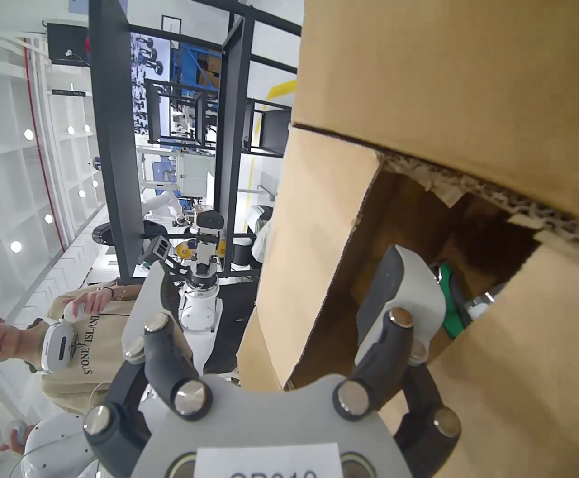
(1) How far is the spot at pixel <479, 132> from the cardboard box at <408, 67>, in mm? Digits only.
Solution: 42
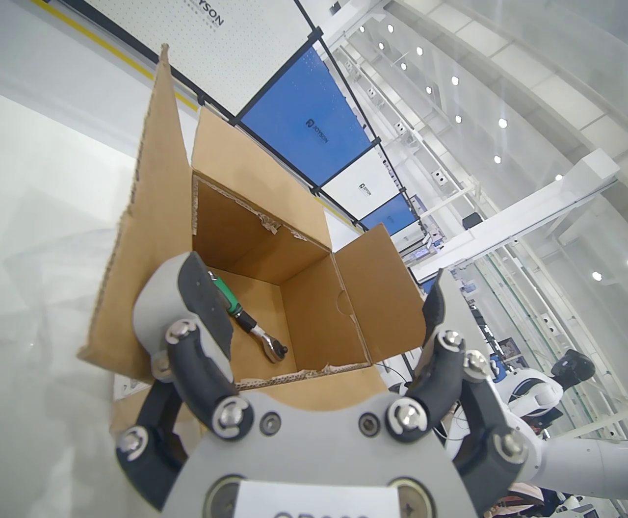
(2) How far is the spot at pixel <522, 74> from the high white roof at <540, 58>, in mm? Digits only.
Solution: 430
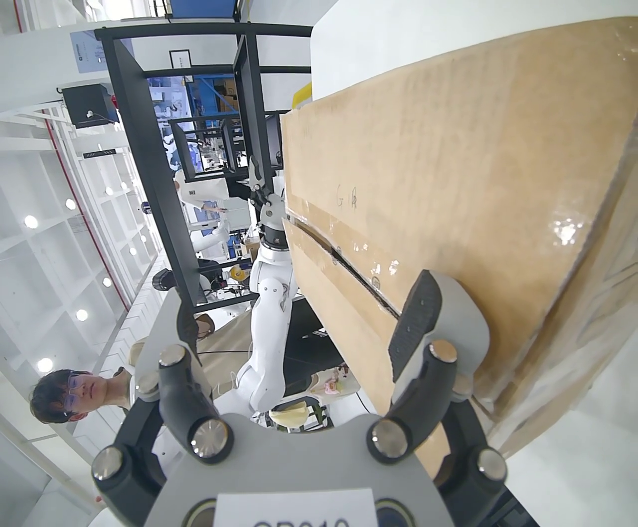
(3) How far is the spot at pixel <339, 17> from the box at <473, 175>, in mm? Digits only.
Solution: 510
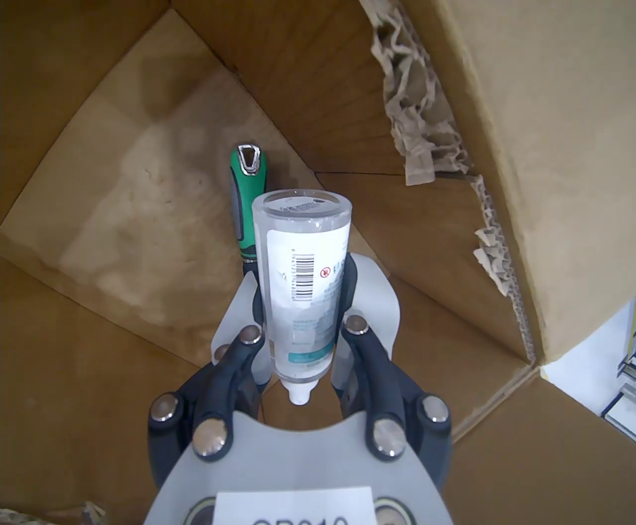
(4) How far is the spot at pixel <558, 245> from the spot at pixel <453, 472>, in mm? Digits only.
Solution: 151
